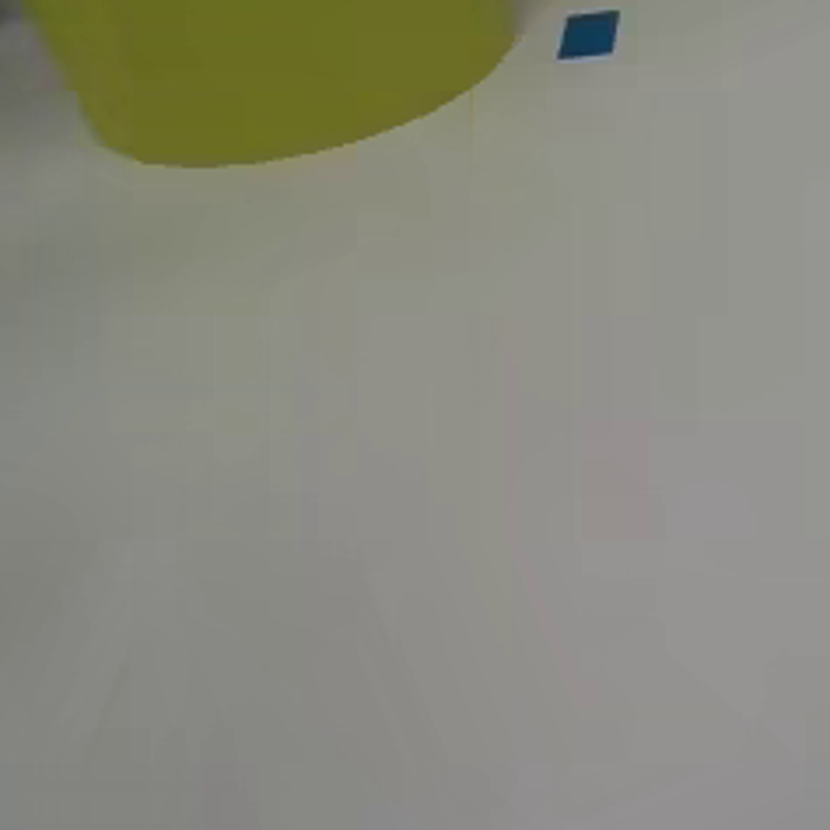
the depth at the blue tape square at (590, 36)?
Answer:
Around 475 mm.
